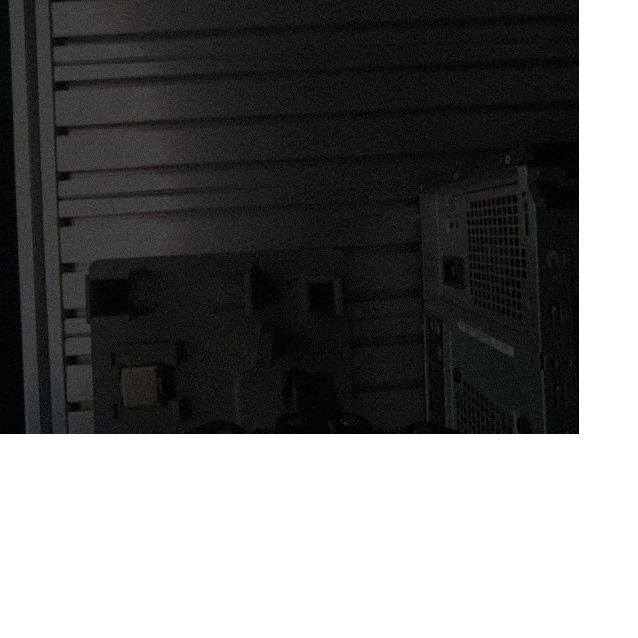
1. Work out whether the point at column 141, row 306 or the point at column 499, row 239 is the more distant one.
The point at column 141, row 306
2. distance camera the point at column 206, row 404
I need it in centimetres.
35.9 centimetres
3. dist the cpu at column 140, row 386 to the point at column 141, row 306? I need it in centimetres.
6.4 centimetres
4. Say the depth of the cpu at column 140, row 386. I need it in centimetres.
34.4 centimetres
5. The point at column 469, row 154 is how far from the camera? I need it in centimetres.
38.0 centimetres
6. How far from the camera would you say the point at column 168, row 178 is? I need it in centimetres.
37.3 centimetres
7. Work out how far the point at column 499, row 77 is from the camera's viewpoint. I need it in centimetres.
38.3 centimetres
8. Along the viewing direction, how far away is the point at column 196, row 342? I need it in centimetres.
36.0 centimetres
